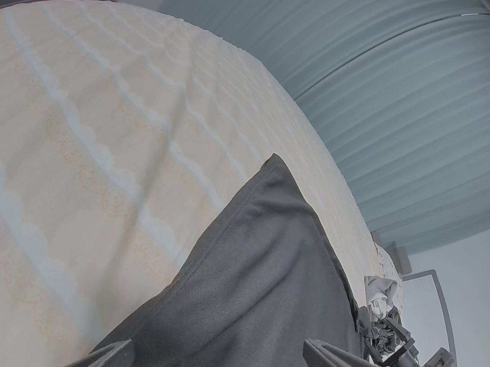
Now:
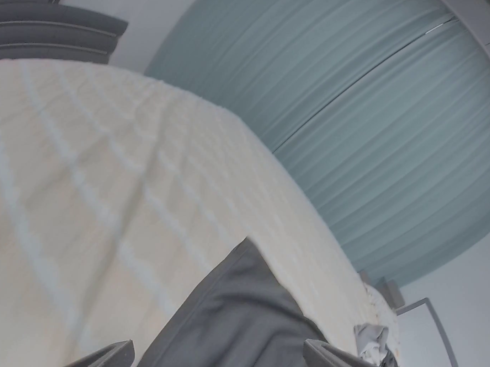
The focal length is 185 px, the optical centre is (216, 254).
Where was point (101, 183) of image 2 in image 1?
[146, 92]
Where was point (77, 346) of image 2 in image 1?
[134, 224]
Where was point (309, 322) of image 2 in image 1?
[331, 250]
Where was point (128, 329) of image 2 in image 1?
[182, 215]
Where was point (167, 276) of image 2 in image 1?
[213, 178]
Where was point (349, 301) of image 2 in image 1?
[361, 253]
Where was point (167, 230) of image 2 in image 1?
[209, 140]
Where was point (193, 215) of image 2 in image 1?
[230, 134]
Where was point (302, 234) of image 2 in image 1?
[323, 178]
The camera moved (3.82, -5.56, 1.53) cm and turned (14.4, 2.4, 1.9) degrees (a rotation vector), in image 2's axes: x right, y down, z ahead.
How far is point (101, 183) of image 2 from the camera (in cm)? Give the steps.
Same point in image 1: (146, 92)
Lens distortion: too large to triangulate
Depth by eye: about 18.5 cm
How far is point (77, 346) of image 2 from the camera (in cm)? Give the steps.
Same point in image 1: (134, 224)
Lens distortion: too large to triangulate
Depth by eye: about 10.8 cm
